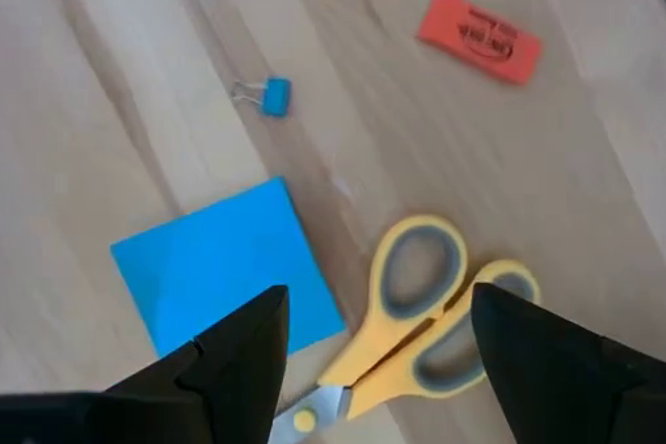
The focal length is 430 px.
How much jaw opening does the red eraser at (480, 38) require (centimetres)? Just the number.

2.0

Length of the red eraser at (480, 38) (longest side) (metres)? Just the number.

0.048

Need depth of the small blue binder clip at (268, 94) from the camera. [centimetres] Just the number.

17.0

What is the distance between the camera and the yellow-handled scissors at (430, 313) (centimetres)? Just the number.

17.1

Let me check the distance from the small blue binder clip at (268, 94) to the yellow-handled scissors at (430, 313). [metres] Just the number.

0.110

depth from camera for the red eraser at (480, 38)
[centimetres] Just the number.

16.4

